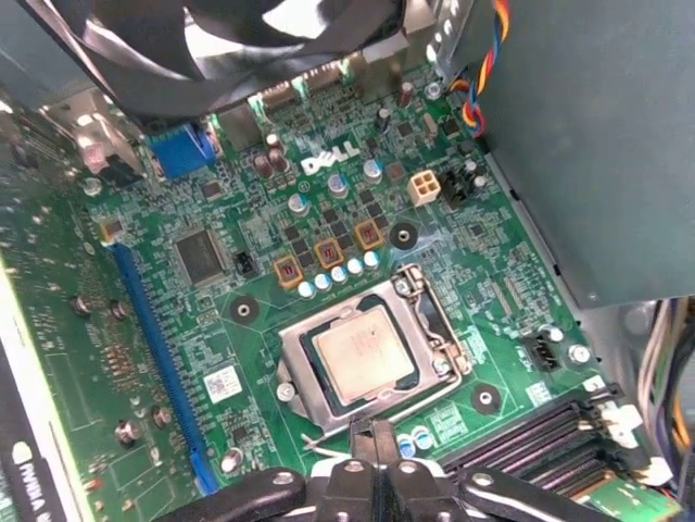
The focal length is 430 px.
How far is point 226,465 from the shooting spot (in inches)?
6.18

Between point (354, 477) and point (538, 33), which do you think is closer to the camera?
point (354, 477)

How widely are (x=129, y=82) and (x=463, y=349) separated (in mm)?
148

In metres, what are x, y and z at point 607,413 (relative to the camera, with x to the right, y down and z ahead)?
(0.097, 0.055, 0.159)

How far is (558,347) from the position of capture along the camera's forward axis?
173 millimetres

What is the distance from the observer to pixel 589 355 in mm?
175

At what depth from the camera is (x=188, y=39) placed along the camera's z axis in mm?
118

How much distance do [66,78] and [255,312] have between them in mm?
107

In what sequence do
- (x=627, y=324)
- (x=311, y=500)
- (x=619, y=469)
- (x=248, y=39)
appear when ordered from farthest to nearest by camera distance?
(x=627, y=324) > (x=619, y=469) > (x=248, y=39) > (x=311, y=500)

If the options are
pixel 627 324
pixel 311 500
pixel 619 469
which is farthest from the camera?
pixel 627 324

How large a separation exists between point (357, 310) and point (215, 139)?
0.324 ft

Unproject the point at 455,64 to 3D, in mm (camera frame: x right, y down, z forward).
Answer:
(48, -90, 191)

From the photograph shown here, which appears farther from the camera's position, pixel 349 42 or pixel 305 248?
pixel 305 248

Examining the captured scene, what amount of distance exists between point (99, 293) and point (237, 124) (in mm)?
82

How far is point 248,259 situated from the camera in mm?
173

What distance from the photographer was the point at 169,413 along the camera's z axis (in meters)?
0.156

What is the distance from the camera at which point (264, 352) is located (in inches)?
6.96

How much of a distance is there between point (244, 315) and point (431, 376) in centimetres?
8.0

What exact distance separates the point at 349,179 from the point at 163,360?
0.352 feet

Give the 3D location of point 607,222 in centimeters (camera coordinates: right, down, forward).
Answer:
(9.2, -1.6, 15.0)

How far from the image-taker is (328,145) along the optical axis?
0.633 feet

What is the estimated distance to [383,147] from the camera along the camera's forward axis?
193 millimetres

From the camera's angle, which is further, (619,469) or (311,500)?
(619,469)
